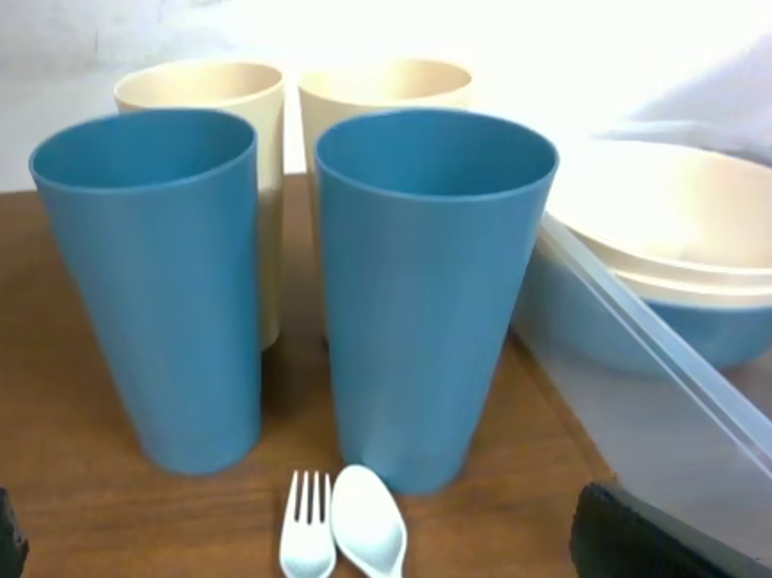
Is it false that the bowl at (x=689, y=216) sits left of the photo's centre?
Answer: yes
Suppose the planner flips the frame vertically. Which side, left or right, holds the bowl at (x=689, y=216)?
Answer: right
